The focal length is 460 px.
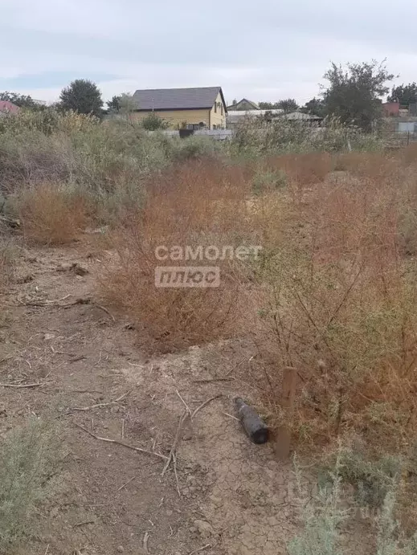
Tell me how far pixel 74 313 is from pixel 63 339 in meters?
0.48

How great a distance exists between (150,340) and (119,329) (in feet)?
1.36

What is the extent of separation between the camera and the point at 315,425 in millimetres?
2176

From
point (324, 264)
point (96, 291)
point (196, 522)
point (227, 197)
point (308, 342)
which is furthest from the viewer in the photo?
point (227, 197)

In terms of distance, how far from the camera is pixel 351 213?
4335 millimetres

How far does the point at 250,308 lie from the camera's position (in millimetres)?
3027

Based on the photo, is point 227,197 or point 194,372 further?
point 227,197

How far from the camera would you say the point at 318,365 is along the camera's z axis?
7.43 ft

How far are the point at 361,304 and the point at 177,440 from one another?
121cm

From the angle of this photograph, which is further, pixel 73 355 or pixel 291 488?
pixel 73 355

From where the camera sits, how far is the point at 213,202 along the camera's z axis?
5593 mm

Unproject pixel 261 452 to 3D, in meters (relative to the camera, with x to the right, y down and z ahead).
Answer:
(0.27, 0.88, 2.34)

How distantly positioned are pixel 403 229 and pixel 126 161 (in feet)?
15.5

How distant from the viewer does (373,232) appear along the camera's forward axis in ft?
11.3

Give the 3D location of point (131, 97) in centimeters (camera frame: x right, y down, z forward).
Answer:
(-284, -662, 1680)

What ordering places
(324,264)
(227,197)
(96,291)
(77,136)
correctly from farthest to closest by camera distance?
(77,136)
(227,197)
(96,291)
(324,264)

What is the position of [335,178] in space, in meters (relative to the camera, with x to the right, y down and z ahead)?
(2.29, -1.78, 8.29)

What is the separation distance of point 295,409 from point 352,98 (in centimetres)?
1832

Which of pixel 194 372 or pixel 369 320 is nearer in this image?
pixel 369 320

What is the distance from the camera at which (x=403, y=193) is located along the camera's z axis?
5.83 m

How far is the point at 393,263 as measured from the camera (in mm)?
2759

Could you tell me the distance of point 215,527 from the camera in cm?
200

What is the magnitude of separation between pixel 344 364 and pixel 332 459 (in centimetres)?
43
